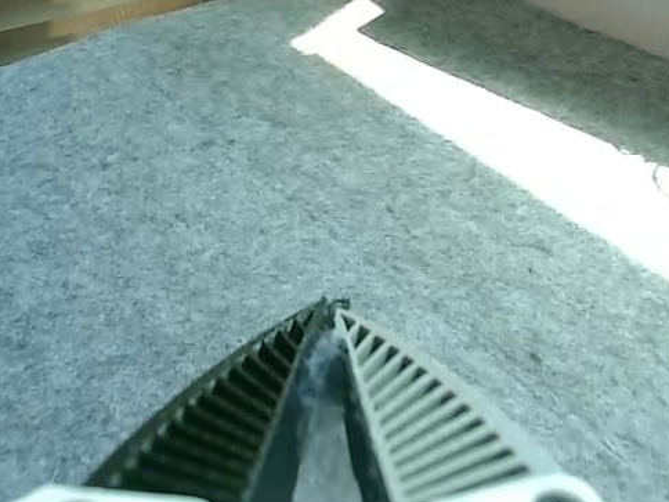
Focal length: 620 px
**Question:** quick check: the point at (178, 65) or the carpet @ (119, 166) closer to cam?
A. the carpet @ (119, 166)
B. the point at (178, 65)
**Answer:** A

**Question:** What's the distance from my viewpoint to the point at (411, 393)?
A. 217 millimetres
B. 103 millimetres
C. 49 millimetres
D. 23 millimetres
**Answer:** B

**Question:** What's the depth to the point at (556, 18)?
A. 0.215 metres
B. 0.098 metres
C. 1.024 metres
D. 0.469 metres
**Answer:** D

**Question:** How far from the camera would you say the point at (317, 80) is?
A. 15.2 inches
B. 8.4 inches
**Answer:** A

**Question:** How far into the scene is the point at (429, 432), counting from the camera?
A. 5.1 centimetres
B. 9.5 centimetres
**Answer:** B

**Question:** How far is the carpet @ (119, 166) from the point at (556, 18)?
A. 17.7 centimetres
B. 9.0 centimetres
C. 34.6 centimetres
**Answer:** C

